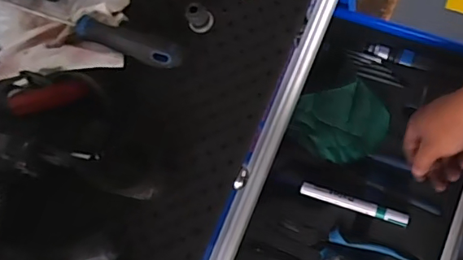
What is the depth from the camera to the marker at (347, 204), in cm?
64.8
